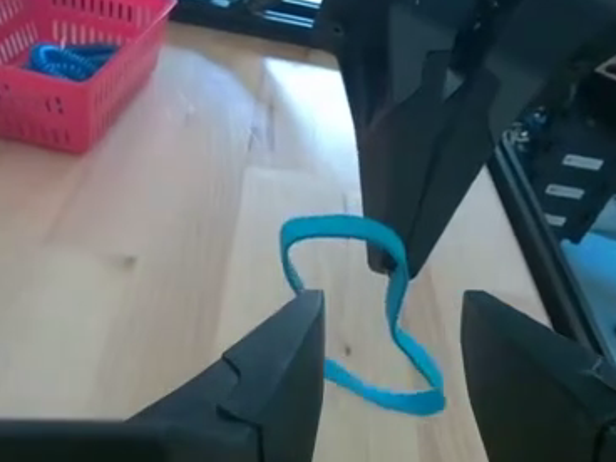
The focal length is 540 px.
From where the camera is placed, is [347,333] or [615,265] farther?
[615,265]

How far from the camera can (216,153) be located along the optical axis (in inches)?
14.92

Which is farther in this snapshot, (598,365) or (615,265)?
(615,265)

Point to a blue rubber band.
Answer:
(367, 322)

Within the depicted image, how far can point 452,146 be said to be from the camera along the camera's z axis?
12.8 centimetres

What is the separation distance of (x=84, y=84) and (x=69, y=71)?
5.6cm

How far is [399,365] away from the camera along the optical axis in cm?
27.3

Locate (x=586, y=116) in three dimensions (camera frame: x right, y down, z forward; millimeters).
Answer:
(92, -38, 172)

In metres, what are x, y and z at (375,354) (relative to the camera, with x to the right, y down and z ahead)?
(0.035, 0.063, 0.276)

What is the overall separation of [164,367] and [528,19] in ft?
0.672

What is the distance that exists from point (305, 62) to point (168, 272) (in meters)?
0.297

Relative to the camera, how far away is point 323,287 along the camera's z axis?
304 millimetres

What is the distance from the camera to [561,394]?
0.214 feet

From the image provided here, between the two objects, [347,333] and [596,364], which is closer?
[596,364]

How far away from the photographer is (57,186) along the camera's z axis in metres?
0.324

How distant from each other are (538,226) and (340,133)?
0.545 feet

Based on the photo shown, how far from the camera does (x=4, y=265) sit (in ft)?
0.906

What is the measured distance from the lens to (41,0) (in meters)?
0.419
